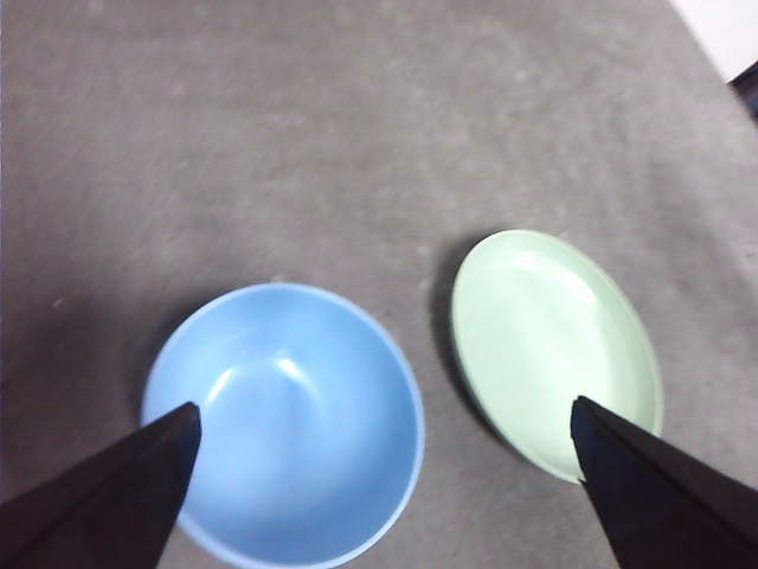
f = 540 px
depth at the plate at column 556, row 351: 42.7cm
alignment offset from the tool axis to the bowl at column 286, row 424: 5.9cm to the left, then 11.0cm down
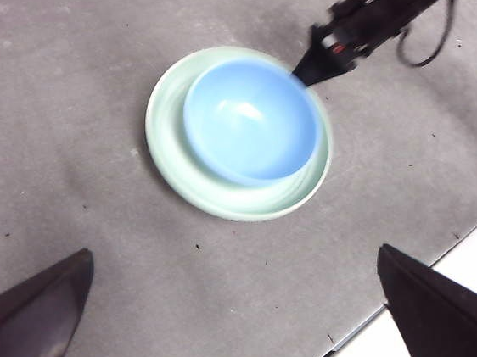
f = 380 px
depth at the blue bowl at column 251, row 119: 47.2cm
